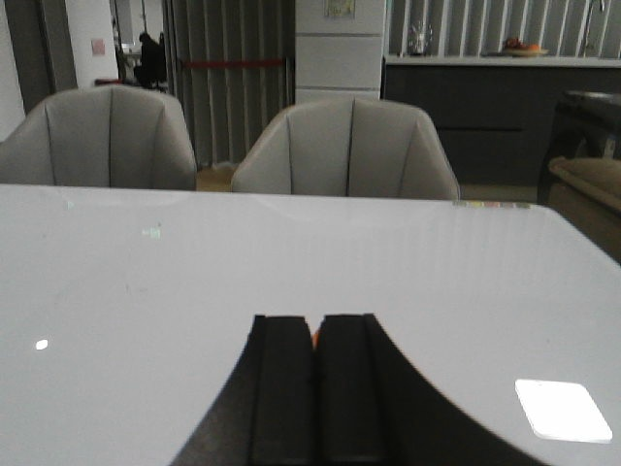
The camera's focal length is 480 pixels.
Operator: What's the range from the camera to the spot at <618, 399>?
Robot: 0.398 metres
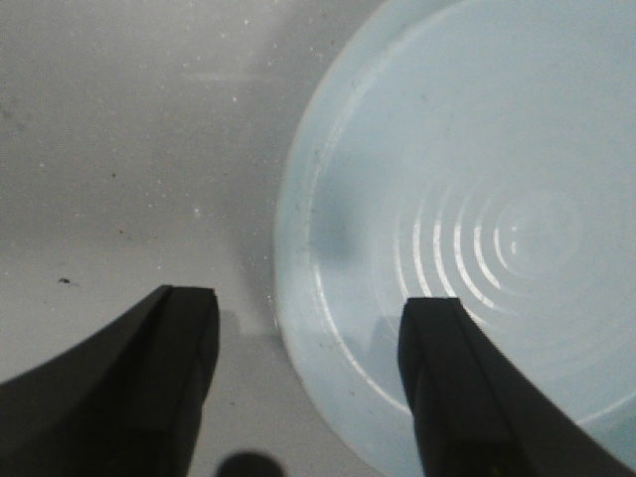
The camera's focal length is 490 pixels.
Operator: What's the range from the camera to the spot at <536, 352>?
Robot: 0.174 metres
